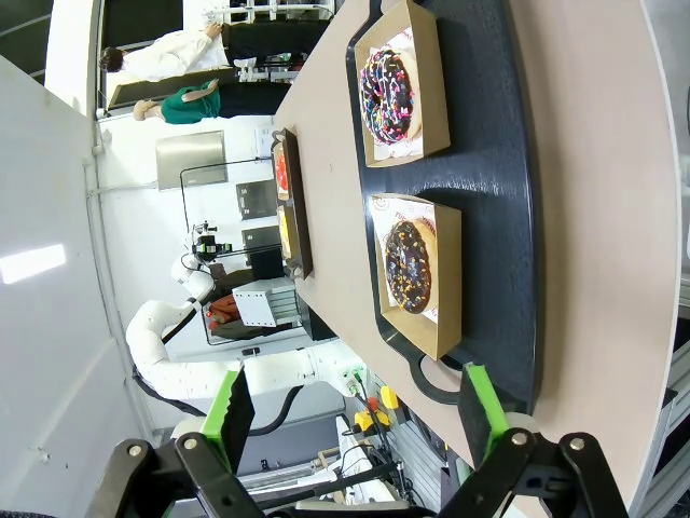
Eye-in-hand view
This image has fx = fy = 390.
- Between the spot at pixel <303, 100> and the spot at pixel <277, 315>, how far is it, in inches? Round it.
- About 63 inches.
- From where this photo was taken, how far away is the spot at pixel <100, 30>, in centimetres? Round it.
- About 319 centimetres.
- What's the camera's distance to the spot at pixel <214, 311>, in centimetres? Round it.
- About 413 centimetres.
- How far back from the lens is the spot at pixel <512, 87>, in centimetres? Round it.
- About 24 centimetres.
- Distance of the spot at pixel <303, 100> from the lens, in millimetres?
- About 801 millimetres.
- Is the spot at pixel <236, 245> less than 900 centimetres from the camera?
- Yes.
